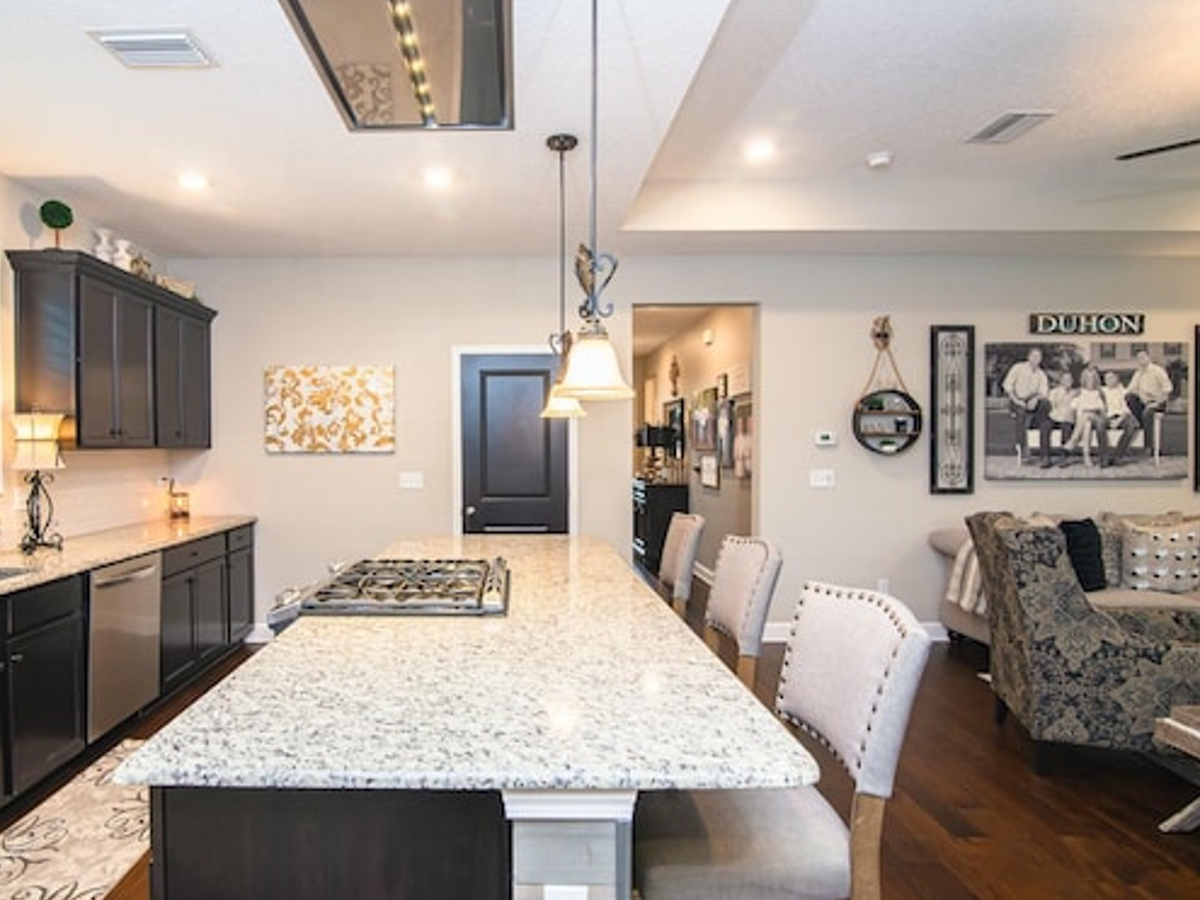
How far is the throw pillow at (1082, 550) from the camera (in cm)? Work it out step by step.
Edges: (1076, 519), (1099, 591)
Real size: about 40.0 cm
Apparent size = sqrt((1099 - 1076)^2 + (591 - 519)^2) = 76 px
Focal length: about 690 px
Distance from the camera = focal length * real size / apparent size = 690 * 40.0 / 76 = 363.2 cm
